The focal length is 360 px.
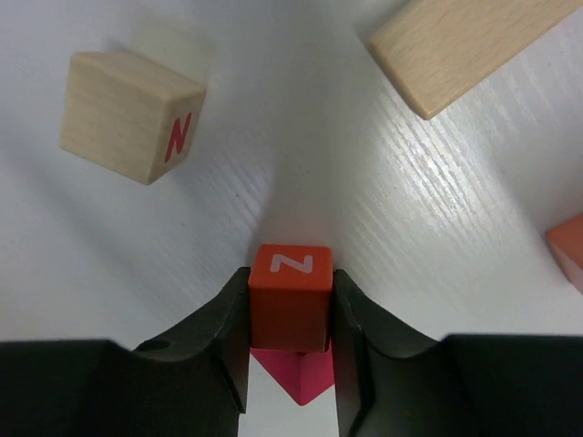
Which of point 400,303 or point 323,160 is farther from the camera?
point 400,303

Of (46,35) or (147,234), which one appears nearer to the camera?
(46,35)

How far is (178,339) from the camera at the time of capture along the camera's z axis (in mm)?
76

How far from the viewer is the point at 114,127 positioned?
10.2 centimetres

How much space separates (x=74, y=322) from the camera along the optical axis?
0.178 meters

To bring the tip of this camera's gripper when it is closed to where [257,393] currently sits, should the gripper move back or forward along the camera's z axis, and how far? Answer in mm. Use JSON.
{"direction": "forward", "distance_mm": 37}

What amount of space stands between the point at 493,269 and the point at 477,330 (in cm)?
3.2

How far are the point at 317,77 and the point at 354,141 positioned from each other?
0.025 m

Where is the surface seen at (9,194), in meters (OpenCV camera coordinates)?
(-0.122, -0.012, 0.150)

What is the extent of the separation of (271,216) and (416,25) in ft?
0.265

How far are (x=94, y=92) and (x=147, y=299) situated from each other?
0.331ft

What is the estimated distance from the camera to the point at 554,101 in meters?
0.115

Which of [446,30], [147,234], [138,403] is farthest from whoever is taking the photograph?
[147,234]

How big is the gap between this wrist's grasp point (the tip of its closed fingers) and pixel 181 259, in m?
0.048

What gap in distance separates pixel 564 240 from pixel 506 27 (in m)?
0.077

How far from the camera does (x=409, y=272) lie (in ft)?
0.482

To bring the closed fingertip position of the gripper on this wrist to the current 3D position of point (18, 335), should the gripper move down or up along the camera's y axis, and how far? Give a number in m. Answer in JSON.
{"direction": "down", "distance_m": 0.037}

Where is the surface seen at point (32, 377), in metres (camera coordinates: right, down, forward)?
(-0.024, 0.014, 0.032)

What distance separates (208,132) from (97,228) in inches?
2.67

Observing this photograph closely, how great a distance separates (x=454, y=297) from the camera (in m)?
0.150

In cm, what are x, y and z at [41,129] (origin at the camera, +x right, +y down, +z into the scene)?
(-9.9, -3.6, 13.6)

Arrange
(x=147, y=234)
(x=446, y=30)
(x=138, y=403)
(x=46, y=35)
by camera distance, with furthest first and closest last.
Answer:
(x=147, y=234) → (x=46, y=35) → (x=446, y=30) → (x=138, y=403)

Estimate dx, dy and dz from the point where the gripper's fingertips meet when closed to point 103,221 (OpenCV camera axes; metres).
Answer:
(-0.080, -0.022, 0.002)

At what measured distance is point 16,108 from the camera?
0.134m

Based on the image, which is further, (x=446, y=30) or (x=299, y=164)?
(x=299, y=164)

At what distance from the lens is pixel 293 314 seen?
124 mm

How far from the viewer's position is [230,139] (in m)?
0.131
